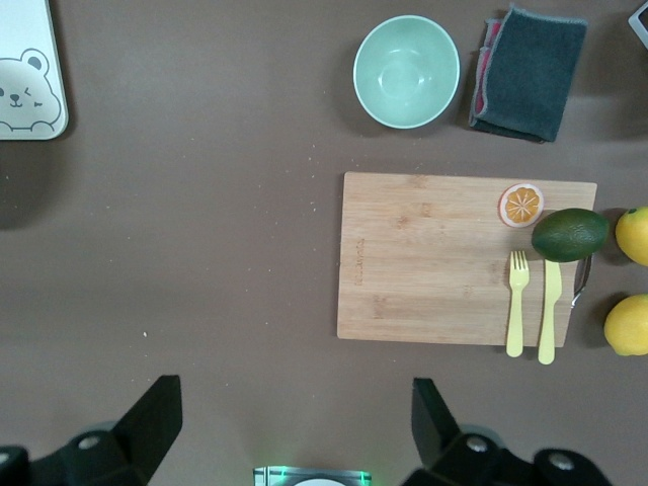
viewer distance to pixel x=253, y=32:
48.4cm
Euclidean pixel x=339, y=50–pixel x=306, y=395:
49.6cm
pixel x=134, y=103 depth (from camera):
50.9cm
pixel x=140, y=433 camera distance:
11.6cm
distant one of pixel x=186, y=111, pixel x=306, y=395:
Pixel x=306, y=395
